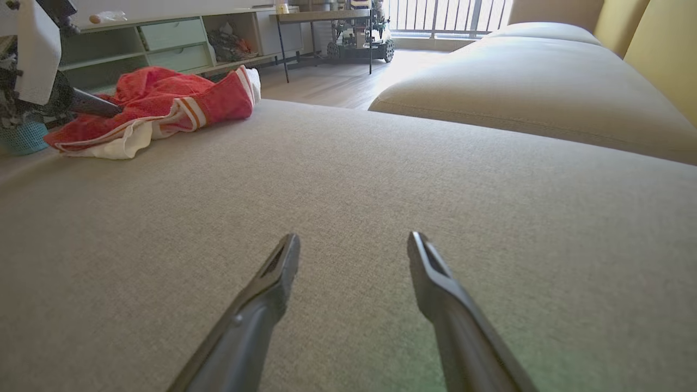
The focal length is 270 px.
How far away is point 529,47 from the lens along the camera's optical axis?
90.8 centimetres

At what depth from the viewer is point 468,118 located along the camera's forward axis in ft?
1.58

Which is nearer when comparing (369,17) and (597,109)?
(597,109)

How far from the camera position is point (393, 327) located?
0.377 ft

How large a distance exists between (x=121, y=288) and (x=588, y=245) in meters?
0.25

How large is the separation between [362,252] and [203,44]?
7.515 ft

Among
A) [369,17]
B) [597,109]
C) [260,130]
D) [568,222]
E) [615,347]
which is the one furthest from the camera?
[369,17]

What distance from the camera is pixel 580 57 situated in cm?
74.5

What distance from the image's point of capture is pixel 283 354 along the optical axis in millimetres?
110

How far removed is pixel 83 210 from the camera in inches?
8.02

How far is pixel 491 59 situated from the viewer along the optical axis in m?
0.73

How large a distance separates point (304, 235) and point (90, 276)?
0.13 m

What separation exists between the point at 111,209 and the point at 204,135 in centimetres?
13.9

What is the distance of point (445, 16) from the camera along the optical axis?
305.8cm

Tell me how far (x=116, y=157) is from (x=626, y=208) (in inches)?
17.04

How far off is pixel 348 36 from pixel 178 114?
2.84 m

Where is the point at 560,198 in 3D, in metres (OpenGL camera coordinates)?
(0.140, -0.002, -0.177)

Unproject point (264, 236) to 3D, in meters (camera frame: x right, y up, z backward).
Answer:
(-0.051, -0.025, -0.165)

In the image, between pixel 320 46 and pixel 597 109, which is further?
pixel 320 46

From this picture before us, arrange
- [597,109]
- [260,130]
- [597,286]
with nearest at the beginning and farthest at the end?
[597,286], [260,130], [597,109]

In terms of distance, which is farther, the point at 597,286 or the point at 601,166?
the point at 601,166

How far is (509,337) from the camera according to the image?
0.11m

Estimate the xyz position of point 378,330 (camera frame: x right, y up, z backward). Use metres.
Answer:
(0.013, -0.057, -0.115)
